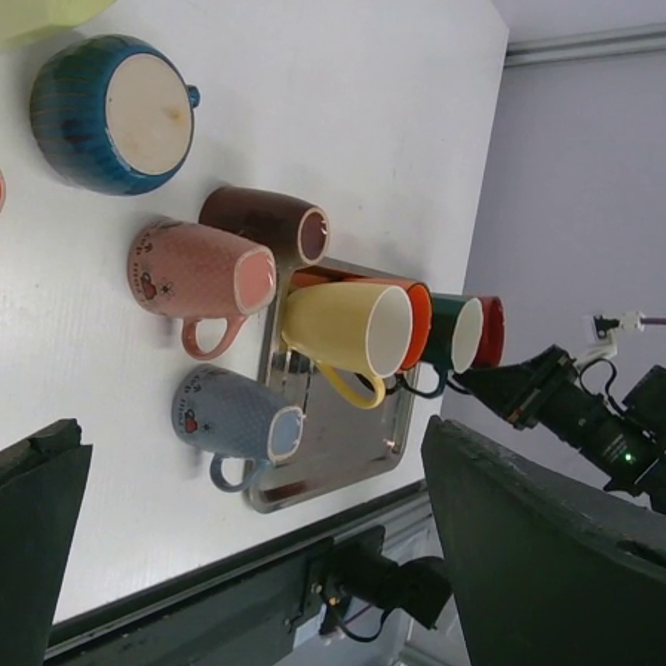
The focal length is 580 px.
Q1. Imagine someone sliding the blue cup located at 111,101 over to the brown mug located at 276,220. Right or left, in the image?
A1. Right.

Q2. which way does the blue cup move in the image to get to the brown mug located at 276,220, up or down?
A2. Down.

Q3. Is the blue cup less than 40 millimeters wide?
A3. No.

